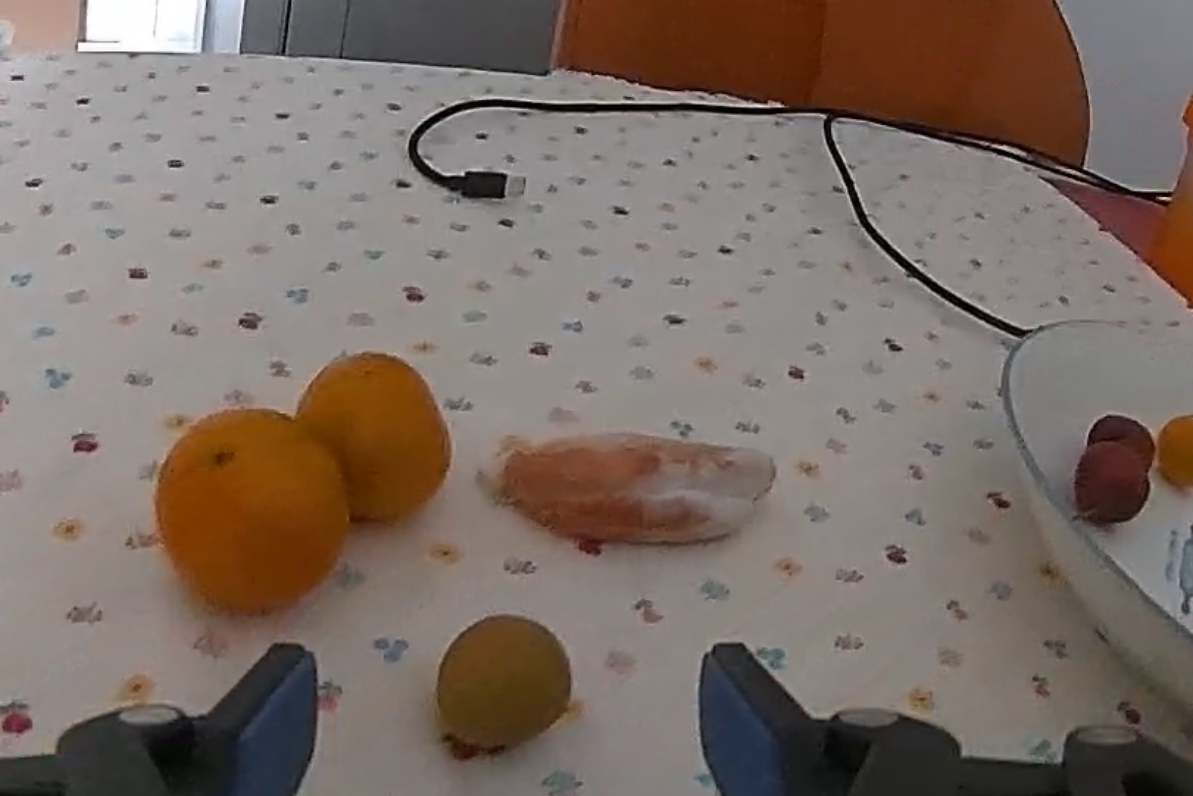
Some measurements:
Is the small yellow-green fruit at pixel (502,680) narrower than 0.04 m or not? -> Yes.
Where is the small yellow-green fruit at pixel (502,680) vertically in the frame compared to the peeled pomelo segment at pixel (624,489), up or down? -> Down.
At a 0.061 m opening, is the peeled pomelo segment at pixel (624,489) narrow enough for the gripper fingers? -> Yes.
